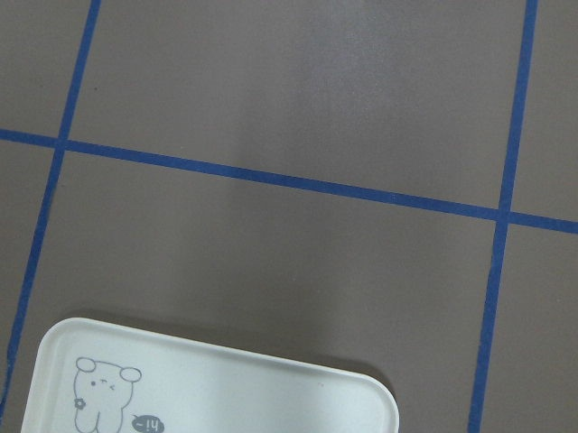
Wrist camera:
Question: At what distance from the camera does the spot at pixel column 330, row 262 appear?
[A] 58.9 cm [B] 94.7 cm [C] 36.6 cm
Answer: C

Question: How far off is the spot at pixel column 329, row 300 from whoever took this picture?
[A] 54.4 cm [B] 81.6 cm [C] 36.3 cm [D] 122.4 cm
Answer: C

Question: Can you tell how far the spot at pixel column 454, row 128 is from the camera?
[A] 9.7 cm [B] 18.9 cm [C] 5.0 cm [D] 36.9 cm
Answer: D

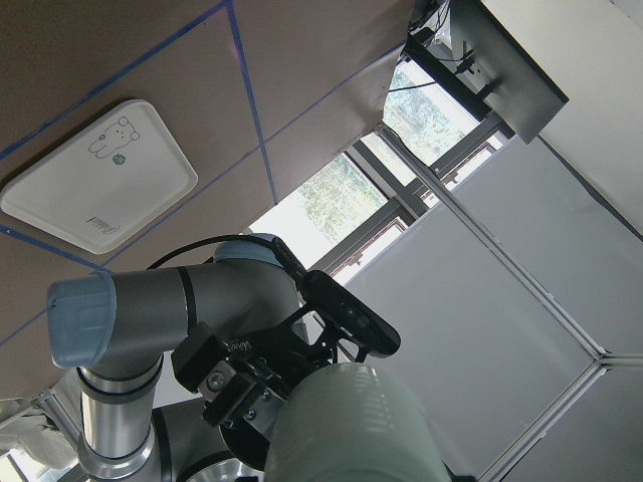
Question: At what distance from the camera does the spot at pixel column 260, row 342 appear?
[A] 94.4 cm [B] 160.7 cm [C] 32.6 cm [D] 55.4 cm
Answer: C

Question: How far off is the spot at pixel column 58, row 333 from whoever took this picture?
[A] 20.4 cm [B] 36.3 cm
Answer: B

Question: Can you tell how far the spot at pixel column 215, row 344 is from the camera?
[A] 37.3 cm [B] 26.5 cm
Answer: B

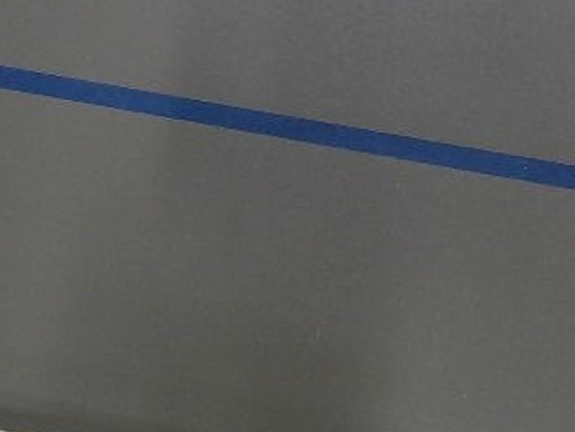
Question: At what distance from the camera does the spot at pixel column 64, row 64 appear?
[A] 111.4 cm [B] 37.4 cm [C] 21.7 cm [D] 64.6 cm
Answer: B

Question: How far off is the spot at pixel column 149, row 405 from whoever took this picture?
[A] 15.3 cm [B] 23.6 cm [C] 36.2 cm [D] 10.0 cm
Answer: C

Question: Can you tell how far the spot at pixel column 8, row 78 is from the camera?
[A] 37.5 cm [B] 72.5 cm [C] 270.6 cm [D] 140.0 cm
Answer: A

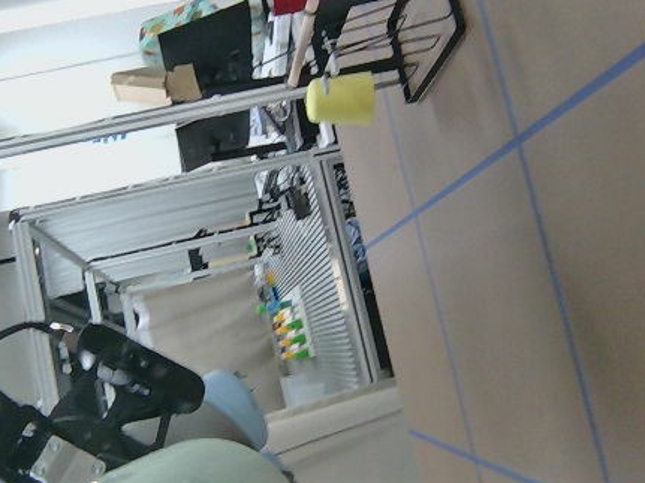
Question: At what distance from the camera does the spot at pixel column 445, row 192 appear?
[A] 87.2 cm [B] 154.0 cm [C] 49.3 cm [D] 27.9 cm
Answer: A

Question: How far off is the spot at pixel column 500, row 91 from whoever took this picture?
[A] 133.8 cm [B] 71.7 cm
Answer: B

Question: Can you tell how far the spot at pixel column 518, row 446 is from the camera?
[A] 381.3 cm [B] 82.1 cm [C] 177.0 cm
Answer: B

